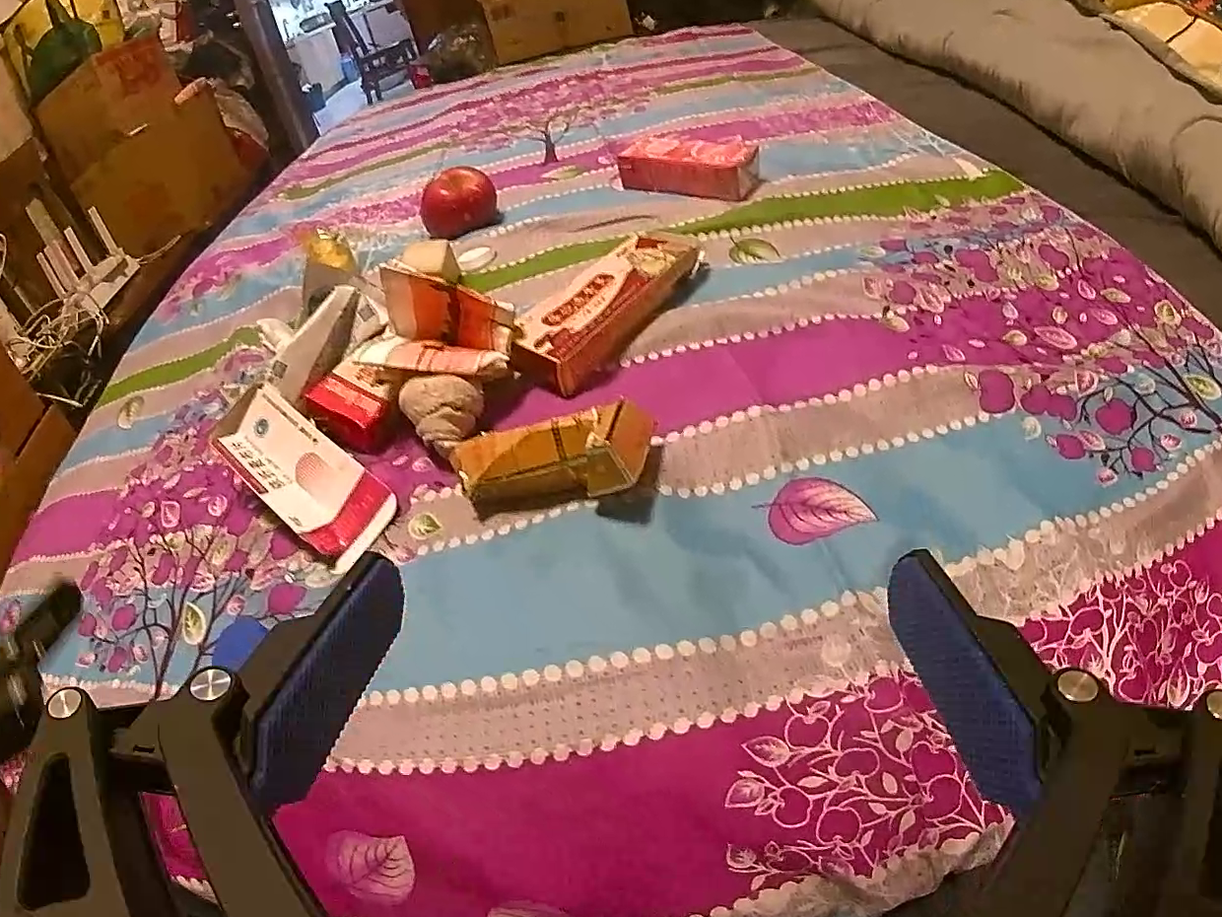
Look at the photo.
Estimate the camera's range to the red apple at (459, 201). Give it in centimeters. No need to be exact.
54cm
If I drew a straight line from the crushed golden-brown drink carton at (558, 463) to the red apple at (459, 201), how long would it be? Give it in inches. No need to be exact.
15in
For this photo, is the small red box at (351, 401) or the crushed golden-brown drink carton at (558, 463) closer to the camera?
The crushed golden-brown drink carton
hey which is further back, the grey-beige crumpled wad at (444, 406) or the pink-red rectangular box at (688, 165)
The pink-red rectangular box
